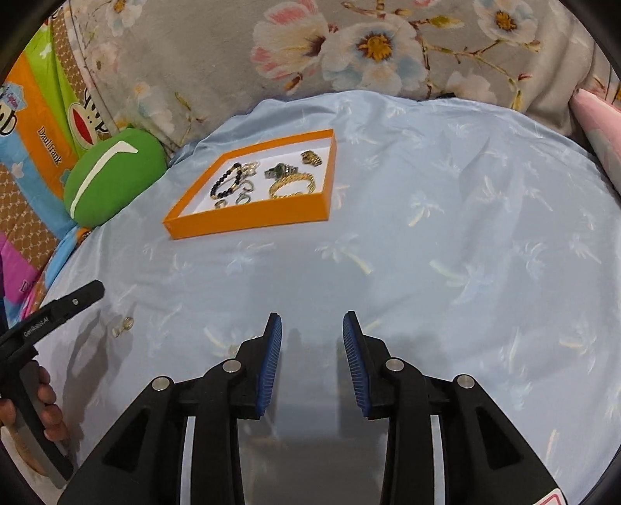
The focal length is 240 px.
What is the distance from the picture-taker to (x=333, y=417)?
0.364 ft

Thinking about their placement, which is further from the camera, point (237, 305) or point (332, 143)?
point (332, 143)

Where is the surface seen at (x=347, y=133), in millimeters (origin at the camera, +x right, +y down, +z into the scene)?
(61, -218, 367)

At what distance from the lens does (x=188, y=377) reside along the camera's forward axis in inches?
5.61

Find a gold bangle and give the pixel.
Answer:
[292, 185]

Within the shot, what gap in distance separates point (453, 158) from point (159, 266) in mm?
402

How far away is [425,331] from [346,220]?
0.423 feet

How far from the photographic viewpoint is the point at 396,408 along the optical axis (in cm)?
6.0

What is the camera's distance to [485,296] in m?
0.135

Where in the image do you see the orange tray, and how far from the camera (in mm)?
[248, 221], 244 mm

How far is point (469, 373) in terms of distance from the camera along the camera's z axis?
0.347 ft

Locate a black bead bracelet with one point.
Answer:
(227, 182)

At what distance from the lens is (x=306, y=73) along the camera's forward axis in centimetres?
40.1

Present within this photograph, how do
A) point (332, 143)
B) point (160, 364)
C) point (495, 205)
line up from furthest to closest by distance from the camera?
point (332, 143) → point (495, 205) → point (160, 364)

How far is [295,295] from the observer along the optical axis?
0.177 m

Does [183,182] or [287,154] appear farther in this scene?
[183,182]

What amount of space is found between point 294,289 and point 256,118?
0.426 metres

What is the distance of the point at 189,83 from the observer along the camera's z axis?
41.2cm

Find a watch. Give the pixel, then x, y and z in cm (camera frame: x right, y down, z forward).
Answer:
[280,170], at (-4.2, -12.2, 30.6)

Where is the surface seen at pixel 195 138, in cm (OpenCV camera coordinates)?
(-32.4, -34.4, 55.2)

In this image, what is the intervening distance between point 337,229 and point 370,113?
11.07 inches
